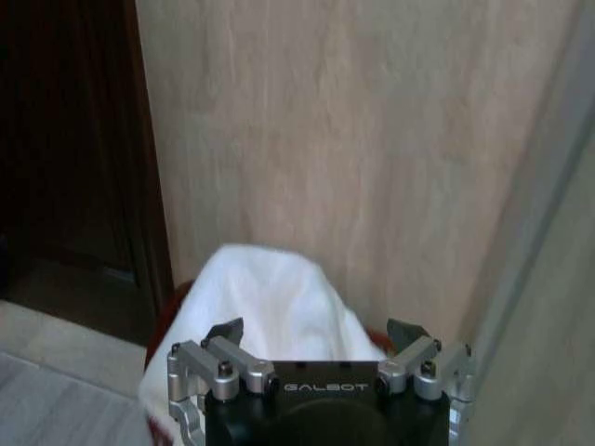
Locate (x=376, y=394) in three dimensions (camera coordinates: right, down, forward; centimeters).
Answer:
(3.2, 5.3, 12.6)

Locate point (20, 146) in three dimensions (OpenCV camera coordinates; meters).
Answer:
(-0.597, -0.129, 0.636)

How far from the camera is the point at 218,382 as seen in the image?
0.124 m

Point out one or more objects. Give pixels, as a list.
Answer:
- towel (270, 293)

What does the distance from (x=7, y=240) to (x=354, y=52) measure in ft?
3.069

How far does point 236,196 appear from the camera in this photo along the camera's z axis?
0.444 m

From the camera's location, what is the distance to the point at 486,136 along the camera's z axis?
0.343 metres

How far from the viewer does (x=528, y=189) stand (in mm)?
353

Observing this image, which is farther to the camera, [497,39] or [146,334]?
[146,334]

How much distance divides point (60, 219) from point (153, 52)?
496 mm

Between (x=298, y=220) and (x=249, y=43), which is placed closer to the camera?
(x=249, y=43)

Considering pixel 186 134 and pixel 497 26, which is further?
pixel 186 134

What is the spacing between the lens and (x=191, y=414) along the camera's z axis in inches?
5.97

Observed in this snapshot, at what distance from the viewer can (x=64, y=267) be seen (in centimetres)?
74.9

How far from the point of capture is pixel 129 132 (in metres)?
0.433

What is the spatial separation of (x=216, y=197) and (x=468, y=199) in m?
0.344

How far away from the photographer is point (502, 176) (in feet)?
1.128

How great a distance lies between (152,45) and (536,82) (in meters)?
0.442
